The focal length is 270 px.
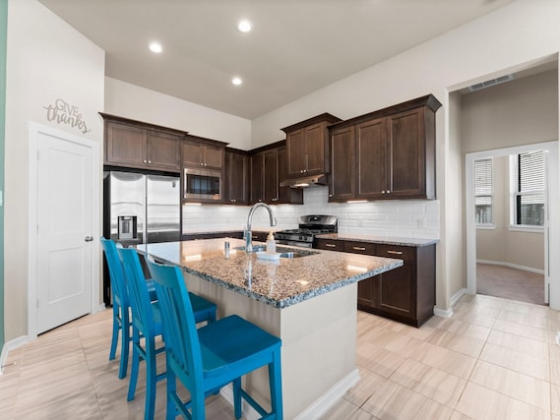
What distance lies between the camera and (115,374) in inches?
78.4

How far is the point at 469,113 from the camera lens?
419 cm

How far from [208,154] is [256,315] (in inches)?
147

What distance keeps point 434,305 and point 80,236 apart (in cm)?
424

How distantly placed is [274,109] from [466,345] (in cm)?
471

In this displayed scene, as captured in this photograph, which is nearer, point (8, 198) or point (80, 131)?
point (8, 198)

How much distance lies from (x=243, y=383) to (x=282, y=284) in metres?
0.89

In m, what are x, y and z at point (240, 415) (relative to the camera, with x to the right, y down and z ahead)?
(-0.23, 1.19, 1.54)

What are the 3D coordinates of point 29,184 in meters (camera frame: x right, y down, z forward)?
(-2.46, -0.25, 2.52)

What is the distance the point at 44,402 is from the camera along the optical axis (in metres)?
1.69

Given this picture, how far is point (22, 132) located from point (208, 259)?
2.37 meters

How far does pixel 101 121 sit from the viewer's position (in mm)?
3329

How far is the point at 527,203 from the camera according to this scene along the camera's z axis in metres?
5.54

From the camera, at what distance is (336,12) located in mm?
2788

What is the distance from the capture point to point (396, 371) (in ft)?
6.90

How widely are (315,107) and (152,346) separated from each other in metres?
4.22

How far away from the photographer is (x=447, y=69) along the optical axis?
10.4 feet

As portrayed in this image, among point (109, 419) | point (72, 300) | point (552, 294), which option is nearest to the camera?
point (109, 419)

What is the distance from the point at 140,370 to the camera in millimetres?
2050

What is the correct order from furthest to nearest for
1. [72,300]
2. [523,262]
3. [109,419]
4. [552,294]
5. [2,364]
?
[523,262] → [552,294] → [72,300] → [2,364] → [109,419]

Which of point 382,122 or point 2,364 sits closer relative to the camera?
point 2,364

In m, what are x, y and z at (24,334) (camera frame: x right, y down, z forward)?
(-2.45, 1.20, 2.46)

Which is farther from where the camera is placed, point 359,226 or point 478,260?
point 478,260
